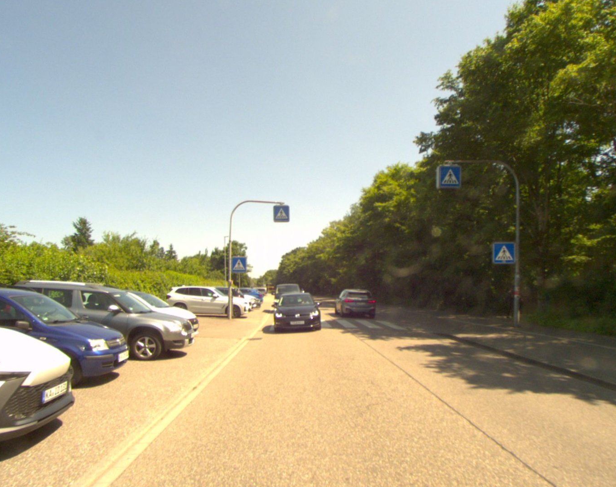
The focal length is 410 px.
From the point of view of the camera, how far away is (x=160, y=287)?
82.5ft

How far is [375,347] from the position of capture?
11.6 meters

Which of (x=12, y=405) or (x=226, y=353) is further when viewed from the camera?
(x=226, y=353)

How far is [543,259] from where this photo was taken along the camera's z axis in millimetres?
17946

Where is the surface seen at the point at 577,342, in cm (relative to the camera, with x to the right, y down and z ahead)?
(788, 293, 1201)

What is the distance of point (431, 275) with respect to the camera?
29.1m

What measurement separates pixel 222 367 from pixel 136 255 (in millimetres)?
24409

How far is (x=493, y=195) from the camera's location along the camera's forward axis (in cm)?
1772

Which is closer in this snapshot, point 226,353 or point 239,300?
point 226,353

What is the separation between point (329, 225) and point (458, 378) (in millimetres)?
62647

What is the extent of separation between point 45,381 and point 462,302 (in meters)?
24.6

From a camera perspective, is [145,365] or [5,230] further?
[5,230]

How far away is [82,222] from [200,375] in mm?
76507

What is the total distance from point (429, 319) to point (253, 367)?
15.8m

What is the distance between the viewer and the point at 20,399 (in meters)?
3.57

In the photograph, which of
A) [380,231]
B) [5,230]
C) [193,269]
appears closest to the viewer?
[5,230]

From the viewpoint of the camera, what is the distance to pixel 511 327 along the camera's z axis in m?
16.6

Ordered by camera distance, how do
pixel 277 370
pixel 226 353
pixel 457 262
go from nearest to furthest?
1. pixel 277 370
2. pixel 226 353
3. pixel 457 262

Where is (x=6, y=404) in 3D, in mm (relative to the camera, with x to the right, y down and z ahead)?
(-2691, 1437, 3443)

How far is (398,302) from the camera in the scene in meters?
37.6

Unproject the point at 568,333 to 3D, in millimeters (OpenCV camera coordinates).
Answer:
(8677, 3031, 13706)

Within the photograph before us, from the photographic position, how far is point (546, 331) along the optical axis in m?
15.0

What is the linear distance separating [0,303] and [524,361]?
1035cm
